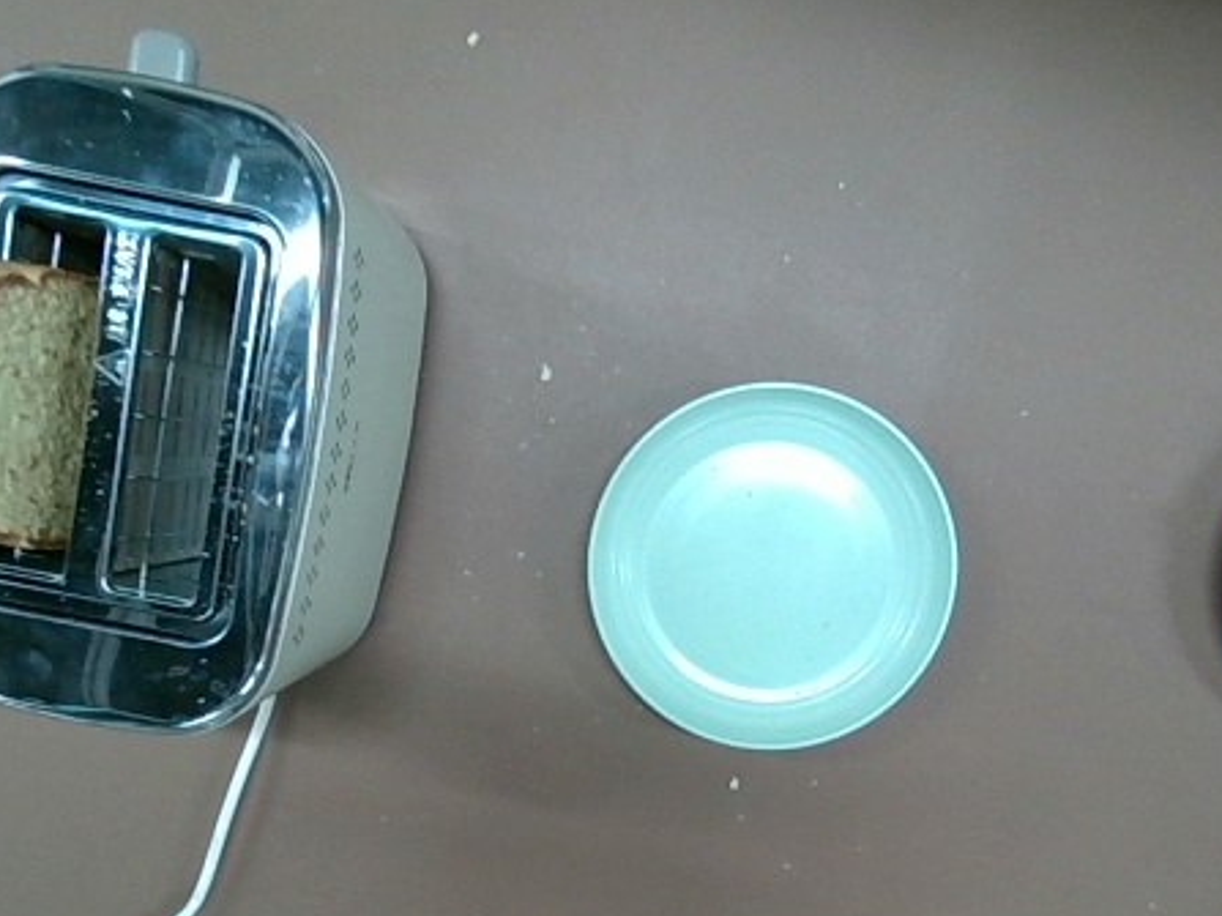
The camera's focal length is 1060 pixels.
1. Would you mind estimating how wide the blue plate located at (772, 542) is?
198 millimeters
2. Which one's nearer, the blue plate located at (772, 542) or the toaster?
the toaster
